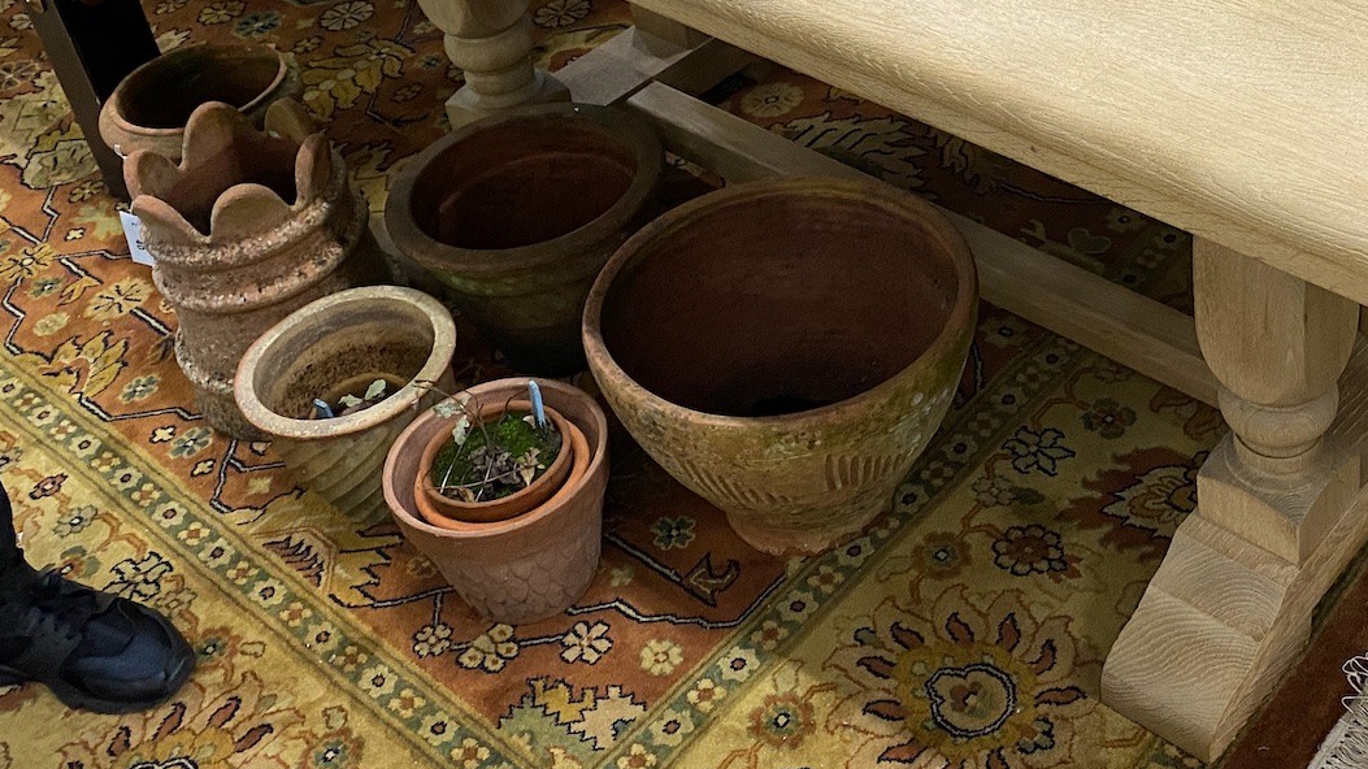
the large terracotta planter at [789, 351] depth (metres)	2.84
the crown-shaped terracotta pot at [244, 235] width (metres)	0.29
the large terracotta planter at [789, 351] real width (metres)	0.43
